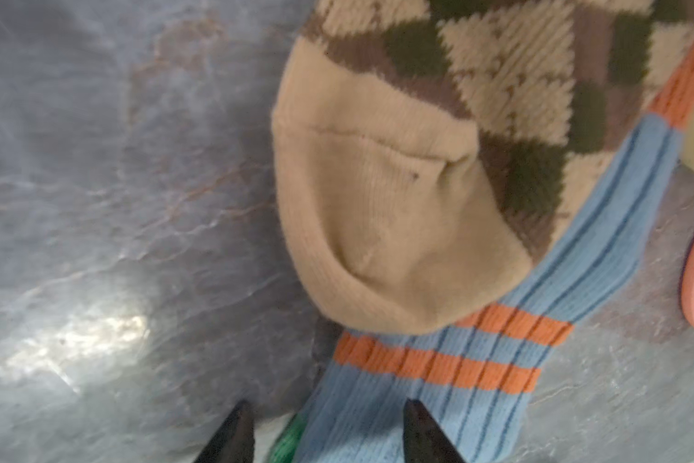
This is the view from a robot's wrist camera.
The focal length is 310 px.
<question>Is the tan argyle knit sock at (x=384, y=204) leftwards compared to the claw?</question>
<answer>no</answer>
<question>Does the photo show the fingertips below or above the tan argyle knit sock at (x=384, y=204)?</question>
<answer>below</answer>
